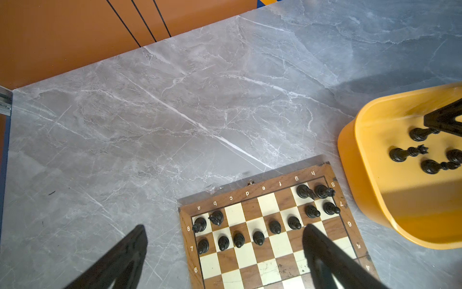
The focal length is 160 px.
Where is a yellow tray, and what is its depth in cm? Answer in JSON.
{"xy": [409, 200], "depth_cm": 23.2}
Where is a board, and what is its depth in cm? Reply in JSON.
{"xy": [272, 265], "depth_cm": 22.0}
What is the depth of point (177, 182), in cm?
27.5
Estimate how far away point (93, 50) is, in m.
0.349
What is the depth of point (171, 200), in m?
0.269
